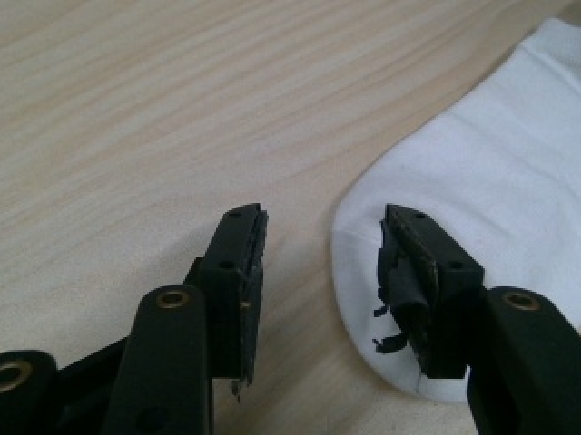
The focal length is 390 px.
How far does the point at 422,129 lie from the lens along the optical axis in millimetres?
142

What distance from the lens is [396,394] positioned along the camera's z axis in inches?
4.10

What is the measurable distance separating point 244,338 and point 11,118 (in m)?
0.106

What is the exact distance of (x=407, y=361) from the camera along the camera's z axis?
0.106 m

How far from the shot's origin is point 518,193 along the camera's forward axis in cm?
13.7

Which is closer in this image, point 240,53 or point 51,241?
point 51,241

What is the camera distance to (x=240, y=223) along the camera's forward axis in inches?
3.31

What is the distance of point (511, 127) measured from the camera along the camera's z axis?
0.491 ft

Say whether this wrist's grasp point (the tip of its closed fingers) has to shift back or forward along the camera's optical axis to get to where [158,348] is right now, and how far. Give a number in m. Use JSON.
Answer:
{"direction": "back", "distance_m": 0.058}

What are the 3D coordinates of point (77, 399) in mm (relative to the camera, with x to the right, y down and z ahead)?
(-32, 27, 58)

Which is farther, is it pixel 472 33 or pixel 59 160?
pixel 472 33

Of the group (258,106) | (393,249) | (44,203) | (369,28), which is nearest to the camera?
(393,249)

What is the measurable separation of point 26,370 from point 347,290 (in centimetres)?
7.7

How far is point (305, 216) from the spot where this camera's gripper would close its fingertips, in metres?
0.012

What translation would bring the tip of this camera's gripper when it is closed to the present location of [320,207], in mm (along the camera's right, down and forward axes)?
(-1, -10, 11)

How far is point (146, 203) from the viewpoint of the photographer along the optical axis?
0.115 meters

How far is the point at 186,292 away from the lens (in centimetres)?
6.7

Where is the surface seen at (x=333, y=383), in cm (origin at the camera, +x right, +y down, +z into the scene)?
(1.1, 4.4, 10.3)

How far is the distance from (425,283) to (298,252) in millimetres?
47

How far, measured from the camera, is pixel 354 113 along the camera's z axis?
141 millimetres

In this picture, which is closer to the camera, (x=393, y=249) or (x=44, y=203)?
(x=393, y=249)

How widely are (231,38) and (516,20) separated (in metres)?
0.131

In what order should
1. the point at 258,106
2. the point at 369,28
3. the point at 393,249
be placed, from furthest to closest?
the point at 369,28 → the point at 258,106 → the point at 393,249

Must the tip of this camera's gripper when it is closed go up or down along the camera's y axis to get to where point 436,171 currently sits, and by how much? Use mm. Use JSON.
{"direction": "up", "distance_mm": 22}

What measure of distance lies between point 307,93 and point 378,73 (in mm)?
31

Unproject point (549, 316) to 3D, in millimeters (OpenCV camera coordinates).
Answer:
(42, 16, 64)

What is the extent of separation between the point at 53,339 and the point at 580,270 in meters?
0.158
